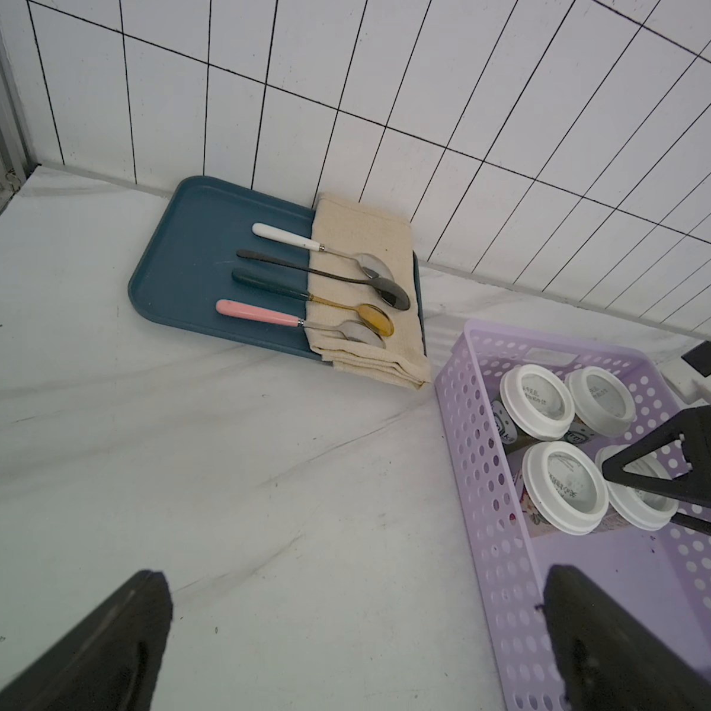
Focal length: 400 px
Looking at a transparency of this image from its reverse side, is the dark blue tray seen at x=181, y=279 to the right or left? right
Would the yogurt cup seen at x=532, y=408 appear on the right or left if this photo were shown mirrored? left
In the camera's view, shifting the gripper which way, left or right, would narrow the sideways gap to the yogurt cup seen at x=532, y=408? right
